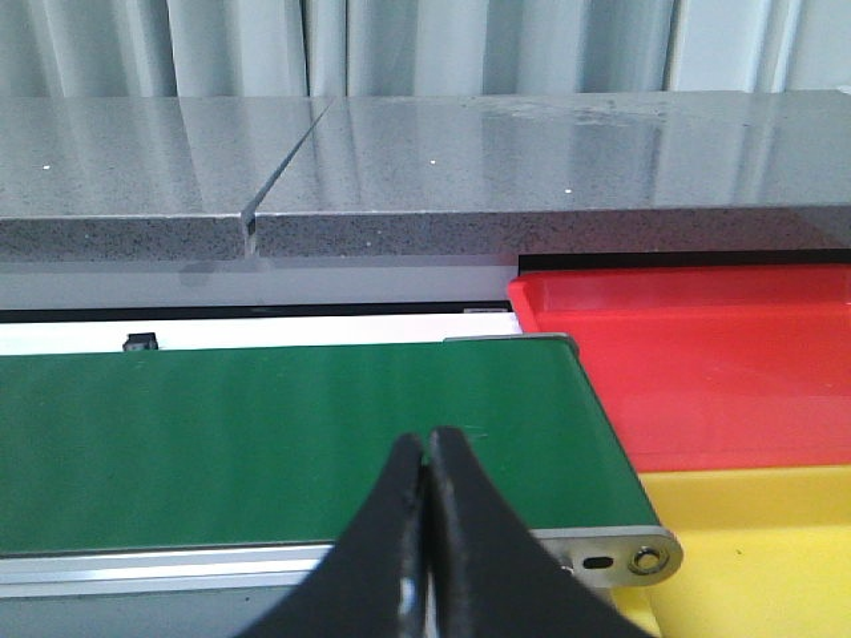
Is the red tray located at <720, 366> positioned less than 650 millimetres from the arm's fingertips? yes
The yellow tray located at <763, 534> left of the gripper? no
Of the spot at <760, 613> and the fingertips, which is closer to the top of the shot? the fingertips
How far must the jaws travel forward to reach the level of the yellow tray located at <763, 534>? 177 millimetres
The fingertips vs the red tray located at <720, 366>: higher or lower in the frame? lower
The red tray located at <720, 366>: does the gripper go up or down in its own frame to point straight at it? down
